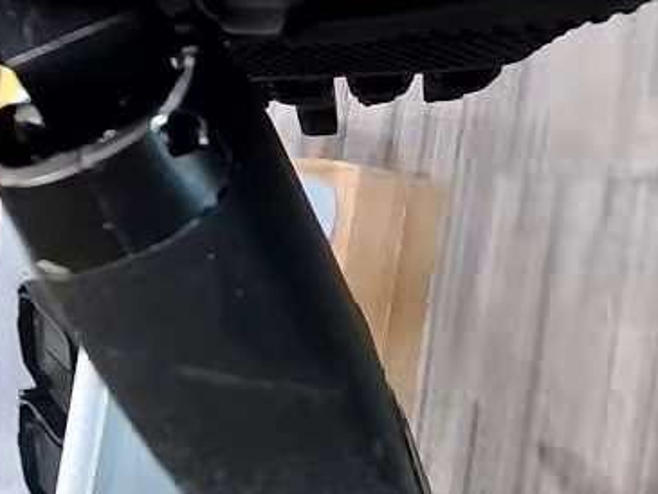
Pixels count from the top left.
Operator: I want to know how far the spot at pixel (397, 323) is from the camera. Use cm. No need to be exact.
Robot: 79 centimetres
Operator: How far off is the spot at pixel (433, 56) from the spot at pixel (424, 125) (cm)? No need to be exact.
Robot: 82 centimetres
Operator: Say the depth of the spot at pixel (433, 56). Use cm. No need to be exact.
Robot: 7 centimetres
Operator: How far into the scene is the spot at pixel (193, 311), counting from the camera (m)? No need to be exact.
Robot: 0.08 metres
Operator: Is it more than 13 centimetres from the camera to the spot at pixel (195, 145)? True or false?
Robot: false
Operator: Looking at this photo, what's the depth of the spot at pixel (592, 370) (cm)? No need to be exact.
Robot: 67 centimetres
